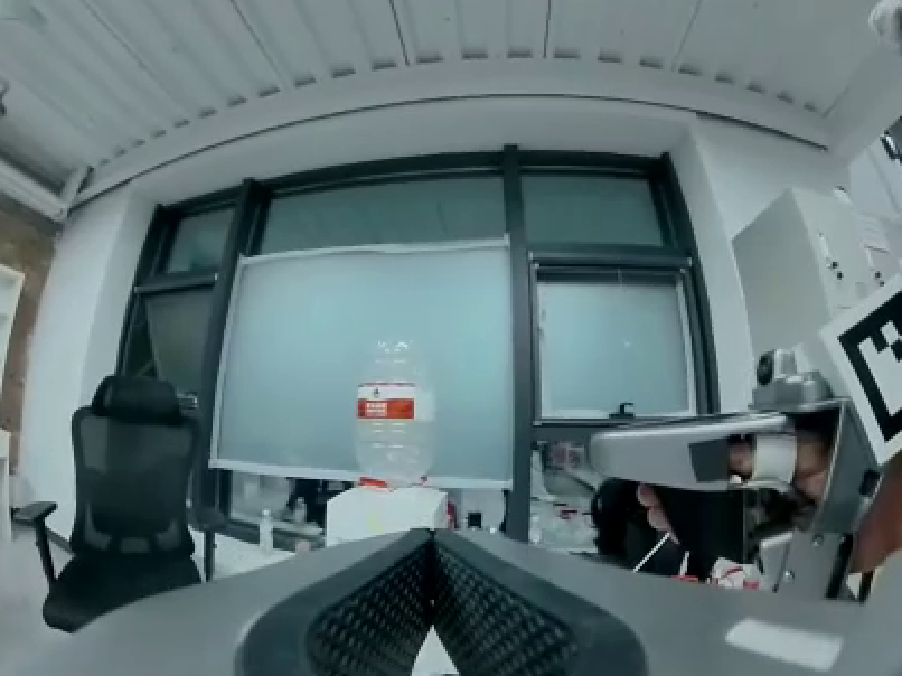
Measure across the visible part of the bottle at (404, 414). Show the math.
Real span ≈ 21.6 cm
Endpoints: (356, 414), (433, 414)
Apparent span = 433 - 356 = 77 px
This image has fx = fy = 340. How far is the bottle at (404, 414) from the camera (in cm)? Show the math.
Depth = focal length × real span / apparent span = 340 × 21.6 / 77 = 95.4 cm
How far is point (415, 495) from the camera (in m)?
0.913
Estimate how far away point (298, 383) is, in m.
1.701
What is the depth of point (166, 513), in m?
1.067
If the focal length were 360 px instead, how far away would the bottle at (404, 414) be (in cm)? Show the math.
Depth = focal length × real span / apparent span = 360 × 21.6 / 77 = 101.0 cm
